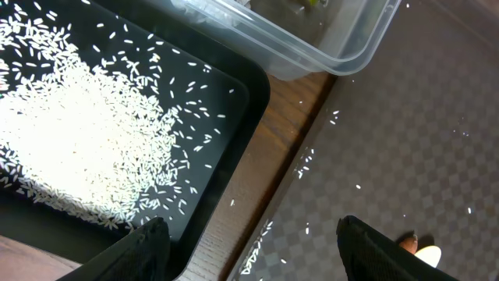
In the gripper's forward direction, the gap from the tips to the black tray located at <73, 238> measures 71 mm.
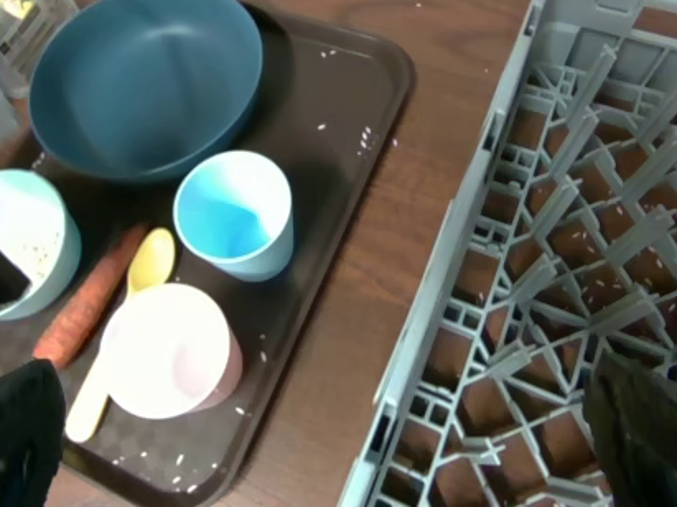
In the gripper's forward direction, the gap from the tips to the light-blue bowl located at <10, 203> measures 323 mm.
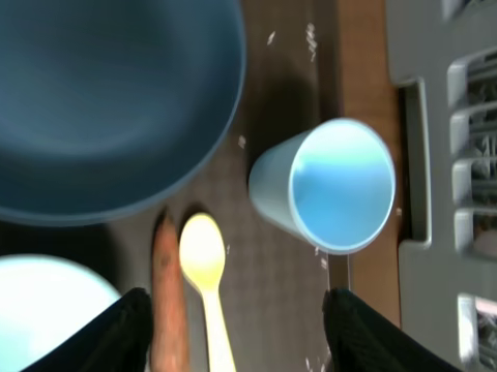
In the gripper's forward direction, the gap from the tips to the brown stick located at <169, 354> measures 78 mm.
